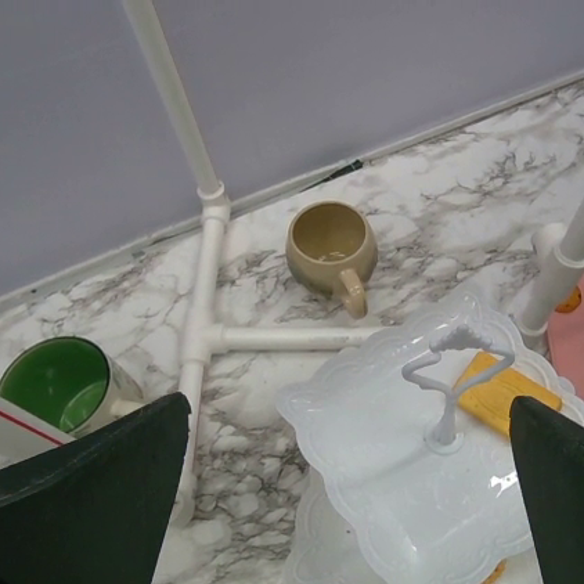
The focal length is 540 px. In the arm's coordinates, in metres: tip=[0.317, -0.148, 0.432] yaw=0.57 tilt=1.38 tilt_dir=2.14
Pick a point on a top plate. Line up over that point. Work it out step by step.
Top plate: at (433, 518)
Spot straight below the gripper: (361, 519)
Error right in the image ≈ 0.038 m
Error up in the image ≈ 0.000 m
Image right, in the arm's axes = (cos(yaw), sin(yaw)) = (cos(0.57), sin(0.57)) = (0.842, 0.540)
Image up, in the arm's axes = (-sin(yaw), cos(yaw)) = (-0.540, 0.842)
Move = error right × image right + error up × image up = 0.038 × (0.842, 0.540) + 0.000 × (-0.540, 0.842) = (0.032, 0.021) m
Goal = tip + move = (0.317, -0.148) + (0.032, 0.021) = (0.349, -0.127) m
Distance to move = √(0.032² + 0.021²) = 0.038 m
Lined up before the move (within 0.02 m)? 0.038 ≥ 0.02, so no
